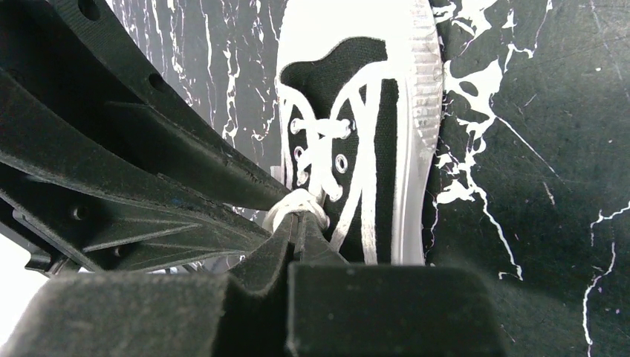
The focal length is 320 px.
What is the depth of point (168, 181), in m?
0.13
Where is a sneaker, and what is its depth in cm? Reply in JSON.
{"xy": [359, 72], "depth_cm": 13.4}
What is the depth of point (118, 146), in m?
0.14
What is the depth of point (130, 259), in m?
0.15
